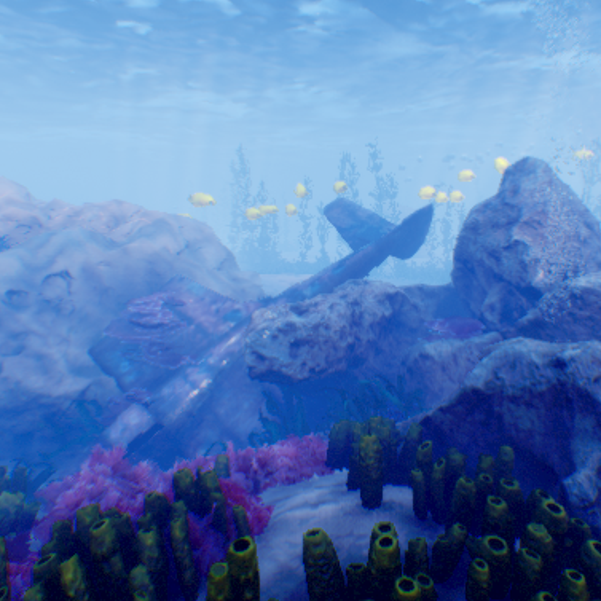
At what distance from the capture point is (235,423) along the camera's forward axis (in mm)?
10599

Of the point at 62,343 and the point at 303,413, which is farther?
the point at 62,343

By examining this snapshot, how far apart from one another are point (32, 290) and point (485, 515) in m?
11.7

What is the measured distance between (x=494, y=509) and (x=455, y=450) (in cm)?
166

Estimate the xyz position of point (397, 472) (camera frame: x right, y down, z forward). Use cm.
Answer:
(106, 176, 551)

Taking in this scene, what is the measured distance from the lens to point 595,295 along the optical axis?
21.7 feet

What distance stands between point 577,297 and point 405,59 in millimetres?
24832

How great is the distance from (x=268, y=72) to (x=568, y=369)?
101ft

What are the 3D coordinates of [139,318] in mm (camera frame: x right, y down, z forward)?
(-3230, 259, 11219)

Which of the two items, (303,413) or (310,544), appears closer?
(310,544)

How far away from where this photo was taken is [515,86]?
108 ft

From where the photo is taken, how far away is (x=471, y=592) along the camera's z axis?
323 cm

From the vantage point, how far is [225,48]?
1044 inches

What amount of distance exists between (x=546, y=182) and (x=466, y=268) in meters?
2.41

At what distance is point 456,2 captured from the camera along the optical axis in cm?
1911

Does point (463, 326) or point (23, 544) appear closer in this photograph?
point (23, 544)

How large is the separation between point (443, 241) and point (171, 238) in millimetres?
20732

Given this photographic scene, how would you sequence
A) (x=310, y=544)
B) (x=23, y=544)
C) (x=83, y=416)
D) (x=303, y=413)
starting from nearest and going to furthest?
1. (x=310, y=544)
2. (x=23, y=544)
3. (x=303, y=413)
4. (x=83, y=416)

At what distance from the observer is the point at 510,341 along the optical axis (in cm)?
537

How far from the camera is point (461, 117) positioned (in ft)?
147

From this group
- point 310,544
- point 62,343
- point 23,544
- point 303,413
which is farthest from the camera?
point 62,343

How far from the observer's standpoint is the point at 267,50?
87.0 ft

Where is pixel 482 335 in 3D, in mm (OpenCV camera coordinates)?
(3111, 558, 8447)
